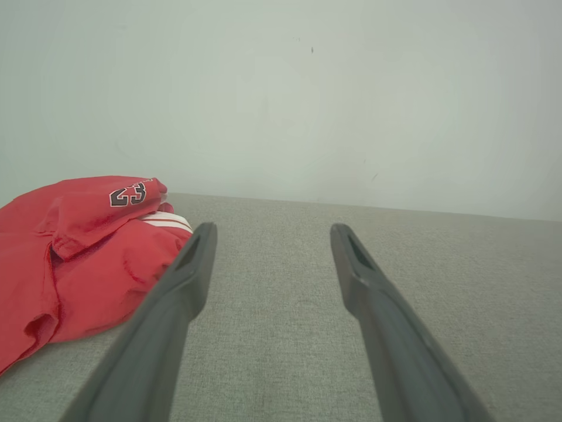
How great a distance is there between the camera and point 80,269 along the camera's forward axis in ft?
0.736

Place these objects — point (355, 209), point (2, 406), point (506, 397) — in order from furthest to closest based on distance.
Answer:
point (355, 209), point (506, 397), point (2, 406)

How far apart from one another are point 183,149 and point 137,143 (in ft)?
0.336

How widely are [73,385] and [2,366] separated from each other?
5.3cm

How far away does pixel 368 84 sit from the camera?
1.960ft

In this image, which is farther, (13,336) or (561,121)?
(561,121)

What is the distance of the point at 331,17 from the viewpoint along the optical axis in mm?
544

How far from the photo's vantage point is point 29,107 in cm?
56.9

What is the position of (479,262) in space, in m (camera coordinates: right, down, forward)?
(0.259, 0.068, 0.377)

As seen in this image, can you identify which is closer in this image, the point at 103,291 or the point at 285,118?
the point at 103,291

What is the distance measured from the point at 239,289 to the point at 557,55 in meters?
0.791

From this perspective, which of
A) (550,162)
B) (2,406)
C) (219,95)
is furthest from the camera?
(550,162)

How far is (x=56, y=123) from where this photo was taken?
1.922 feet

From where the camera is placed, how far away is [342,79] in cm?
58.9

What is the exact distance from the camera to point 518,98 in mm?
626

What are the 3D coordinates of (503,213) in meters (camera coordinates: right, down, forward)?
(0.565, 0.005, 0.738)

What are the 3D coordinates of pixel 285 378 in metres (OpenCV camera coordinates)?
(0.004, 0.132, 0.216)

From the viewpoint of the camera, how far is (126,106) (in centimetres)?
58.3

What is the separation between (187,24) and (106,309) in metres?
0.538

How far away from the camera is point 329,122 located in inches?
24.54

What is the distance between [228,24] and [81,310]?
0.545 meters

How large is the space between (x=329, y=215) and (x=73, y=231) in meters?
0.340

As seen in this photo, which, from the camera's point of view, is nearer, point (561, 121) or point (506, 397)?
point (506, 397)
